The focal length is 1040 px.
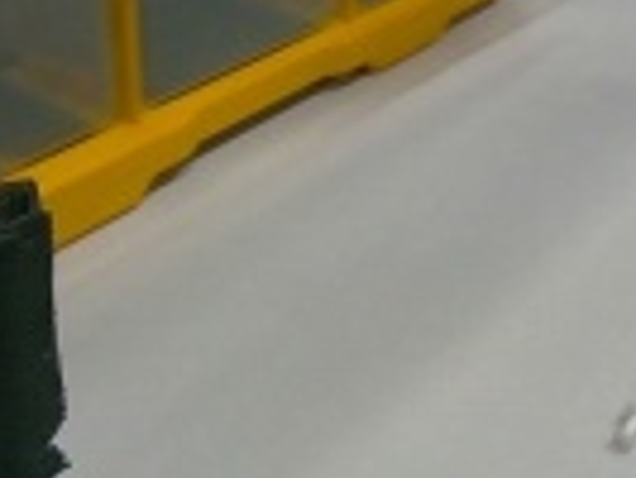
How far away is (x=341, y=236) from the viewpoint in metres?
0.357

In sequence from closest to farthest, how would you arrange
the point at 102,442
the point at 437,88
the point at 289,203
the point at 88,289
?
the point at 102,442 < the point at 88,289 < the point at 289,203 < the point at 437,88

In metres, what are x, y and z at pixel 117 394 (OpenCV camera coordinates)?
(-0.053, 0.042, 0.295)

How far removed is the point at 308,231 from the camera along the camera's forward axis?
360mm

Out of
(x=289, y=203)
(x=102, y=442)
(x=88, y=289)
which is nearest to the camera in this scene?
(x=102, y=442)

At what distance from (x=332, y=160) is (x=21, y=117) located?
0.117 m

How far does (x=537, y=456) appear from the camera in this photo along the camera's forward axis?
10.91 inches

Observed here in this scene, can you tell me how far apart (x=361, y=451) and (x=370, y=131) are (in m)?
0.171

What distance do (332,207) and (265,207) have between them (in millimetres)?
23

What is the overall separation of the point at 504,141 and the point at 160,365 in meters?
0.181

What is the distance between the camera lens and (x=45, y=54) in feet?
1.083

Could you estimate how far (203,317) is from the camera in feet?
1.055

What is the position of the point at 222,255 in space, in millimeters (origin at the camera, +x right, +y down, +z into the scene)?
(-30, 5, 347)

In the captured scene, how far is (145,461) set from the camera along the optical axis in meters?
0.276

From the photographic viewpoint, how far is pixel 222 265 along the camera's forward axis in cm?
34.4

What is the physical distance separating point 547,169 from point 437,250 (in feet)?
0.240

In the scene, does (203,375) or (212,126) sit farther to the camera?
(212,126)

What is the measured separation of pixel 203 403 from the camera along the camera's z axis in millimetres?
293

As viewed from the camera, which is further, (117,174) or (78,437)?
(117,174)

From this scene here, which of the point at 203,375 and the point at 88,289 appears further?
the point at 88,289

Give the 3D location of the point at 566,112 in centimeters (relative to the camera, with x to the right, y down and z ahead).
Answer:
(10.8, -5.5, 43.5)

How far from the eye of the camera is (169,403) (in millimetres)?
292

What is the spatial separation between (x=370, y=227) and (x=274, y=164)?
0.170ft
